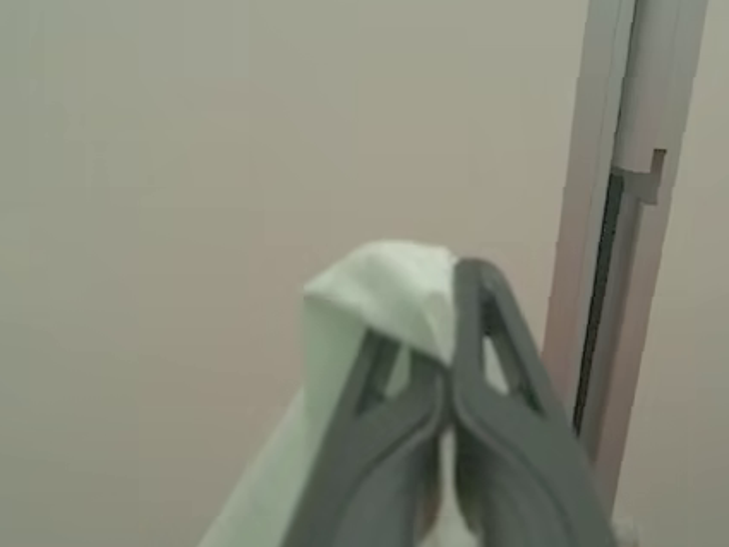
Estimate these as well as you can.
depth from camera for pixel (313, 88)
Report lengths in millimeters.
about 442 millimeters

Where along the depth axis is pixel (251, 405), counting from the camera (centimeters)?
about 49.5 centimeters

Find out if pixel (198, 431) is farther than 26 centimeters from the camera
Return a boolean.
true

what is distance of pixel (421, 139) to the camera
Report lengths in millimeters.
about 461 millimeters

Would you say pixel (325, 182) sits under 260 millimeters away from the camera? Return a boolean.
false

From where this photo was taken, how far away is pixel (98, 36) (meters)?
about 0.418 meters

